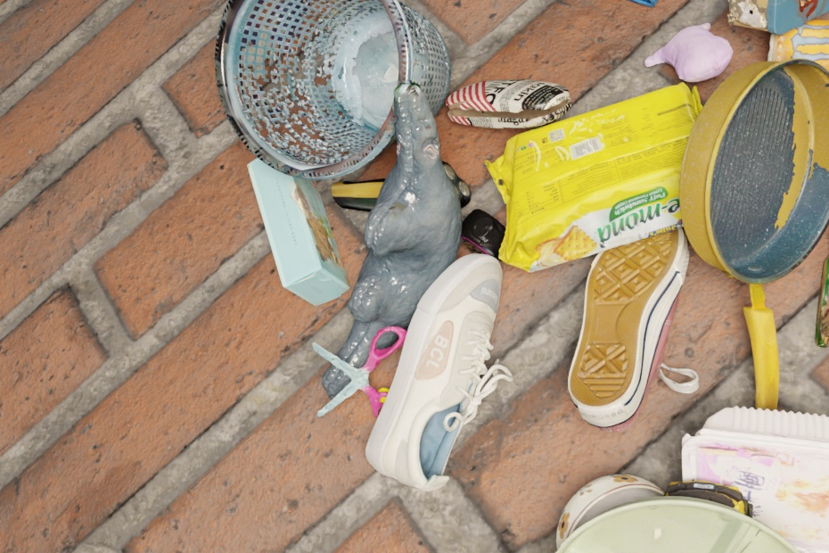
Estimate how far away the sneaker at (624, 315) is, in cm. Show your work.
Opposite edges: (612, 247), (625, 425)
True size parallel to the image plane: about 16.9 cm
Size in the image = sqrt((625 - 612)^2 + (425 - 247)^2) = 178 px
Focal length: about 820 px
Distance from the camera = focal length * true size / size in the image = 820 * 16.9 / 178 = 77.9 cm
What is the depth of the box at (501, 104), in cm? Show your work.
Opposite edges: (445, 104), (571, 104)
True size parallel to the image plane: about 13.8 cm
Size in the image = 571 - 445 = 126 px
Distance from the camera = focal length * true size / size in the image = 820 * 13.8 / 126 = 89.8 cm
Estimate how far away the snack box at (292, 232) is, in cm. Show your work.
Opposite edges: (264, 162), (312, 304)
True size parallel to the image plane: about 17.2 cm
Size in the image = sqrt((312 - 264)^2 + (304 - 162)^2) = 150 px
Distance from the camera = focal length * true size / size in the image = 820 * 17.2 / 150 = 94.0 cm
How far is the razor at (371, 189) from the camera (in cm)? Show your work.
Opposite edges: (331, 194), (469, 186)
True size parallel to the image plane: about 15.7 cm
Size in the image = sqrt((469 - 331)^2 + (194 - 186)^2) = 138 px
Distance from the camera = focal length * true size / size in the image = 820 * 15.7 / 138 = 93.3 cm
